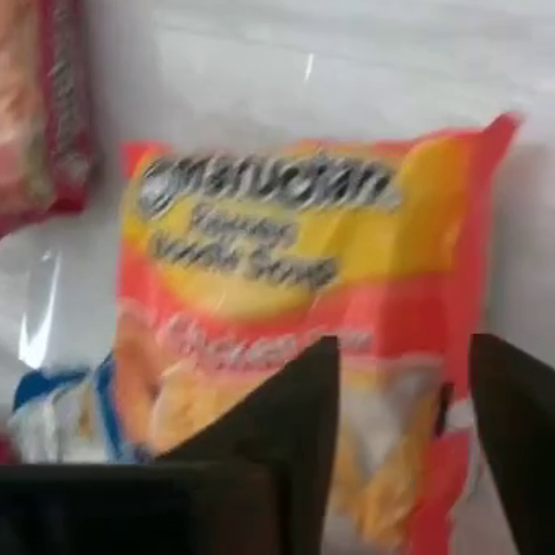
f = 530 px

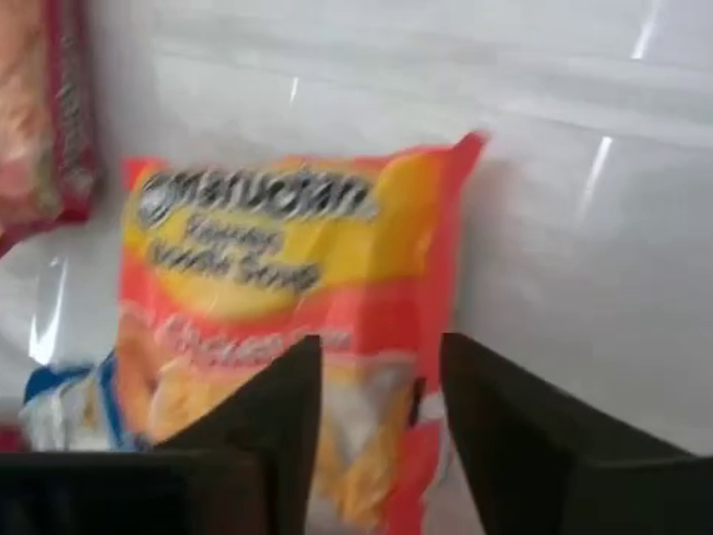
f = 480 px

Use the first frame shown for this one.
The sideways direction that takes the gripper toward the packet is left.
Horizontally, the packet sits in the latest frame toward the left.
